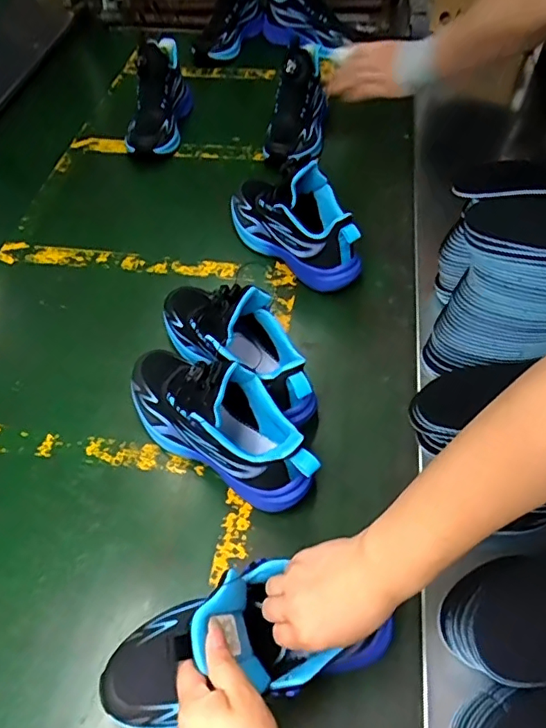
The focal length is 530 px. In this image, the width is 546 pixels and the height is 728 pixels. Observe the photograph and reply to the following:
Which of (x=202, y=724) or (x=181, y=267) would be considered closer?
(x=202, y=724)

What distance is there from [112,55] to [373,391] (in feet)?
3.897

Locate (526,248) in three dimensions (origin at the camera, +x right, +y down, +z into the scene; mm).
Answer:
(228, -104, 473)

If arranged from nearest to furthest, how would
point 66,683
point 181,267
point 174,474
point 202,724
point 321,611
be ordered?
point 202,724 → point 321,611 → point 66,683 → point 174,474 → point 181,267

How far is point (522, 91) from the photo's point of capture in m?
0.979

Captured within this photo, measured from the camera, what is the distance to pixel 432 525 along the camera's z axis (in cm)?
32.2

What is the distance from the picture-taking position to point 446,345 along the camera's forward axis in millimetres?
591

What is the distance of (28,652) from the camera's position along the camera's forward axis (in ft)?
1.535

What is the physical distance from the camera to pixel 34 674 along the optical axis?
45.7 centimetres

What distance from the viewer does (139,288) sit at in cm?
72.5

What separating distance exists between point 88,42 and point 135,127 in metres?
0.577

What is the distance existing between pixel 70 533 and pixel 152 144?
24.53 inches

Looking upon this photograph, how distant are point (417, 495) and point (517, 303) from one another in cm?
28.3

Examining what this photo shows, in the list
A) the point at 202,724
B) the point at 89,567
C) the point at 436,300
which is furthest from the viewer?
the point at 436,300

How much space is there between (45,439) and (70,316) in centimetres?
17.8

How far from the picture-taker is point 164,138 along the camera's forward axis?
0.878m

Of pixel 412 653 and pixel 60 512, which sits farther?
pixel 60 512

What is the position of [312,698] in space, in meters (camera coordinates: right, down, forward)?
(0.033, 0.284, 0.446)

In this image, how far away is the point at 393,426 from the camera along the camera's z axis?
0.589 meters

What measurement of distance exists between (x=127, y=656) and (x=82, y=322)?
410 mm

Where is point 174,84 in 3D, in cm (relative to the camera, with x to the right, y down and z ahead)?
(-16.7, -47.5, 89.6)

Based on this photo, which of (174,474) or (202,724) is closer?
(202,724)

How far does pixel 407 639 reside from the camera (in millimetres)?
457
